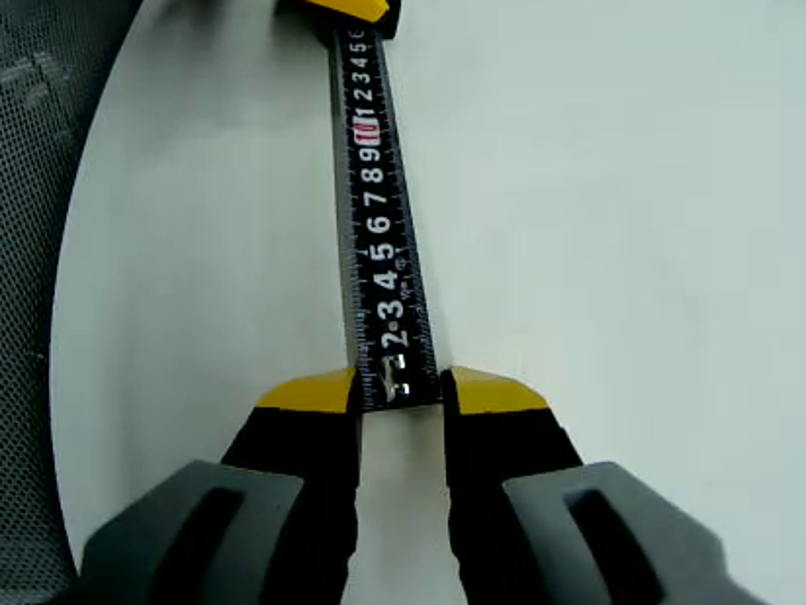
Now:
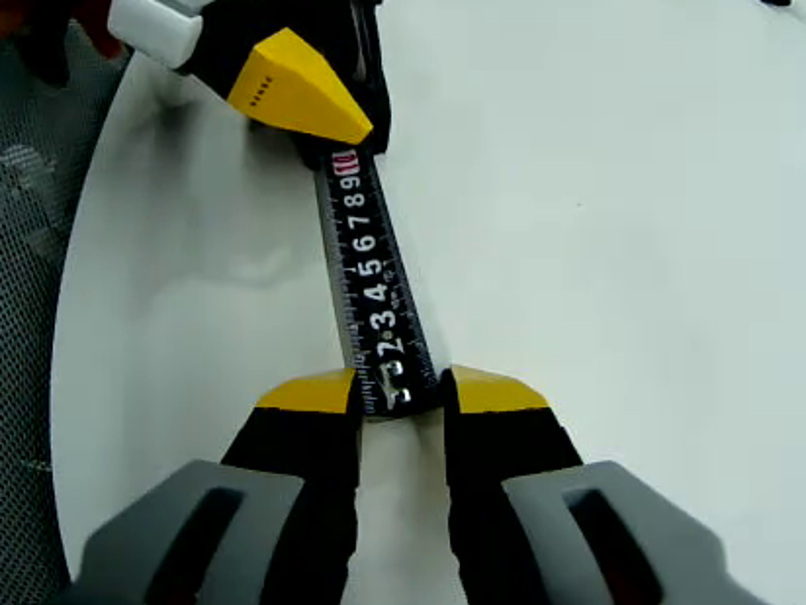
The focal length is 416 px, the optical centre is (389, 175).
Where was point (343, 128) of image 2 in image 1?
[362, 5]
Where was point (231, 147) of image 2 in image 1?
[257, 27]
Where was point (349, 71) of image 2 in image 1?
out of view
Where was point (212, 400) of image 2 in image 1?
[219, 235]
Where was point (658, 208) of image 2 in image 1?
[640, 118]
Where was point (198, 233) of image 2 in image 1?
[223, 95]
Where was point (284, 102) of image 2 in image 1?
out of view
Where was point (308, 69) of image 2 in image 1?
out of view
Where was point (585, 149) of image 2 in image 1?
[579, 59]
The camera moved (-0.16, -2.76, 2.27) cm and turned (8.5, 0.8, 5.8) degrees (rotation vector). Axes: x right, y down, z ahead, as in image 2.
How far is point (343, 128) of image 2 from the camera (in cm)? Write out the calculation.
Match in image 1: (362, 5)
Lens distortion: too large to triangulate
Estimated depth ~ 14.5 cm
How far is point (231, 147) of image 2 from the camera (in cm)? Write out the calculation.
Match in image 1: (257, 27)
Lens distortion: too large to triangulate
Estimated depth ~ 19.7 cm
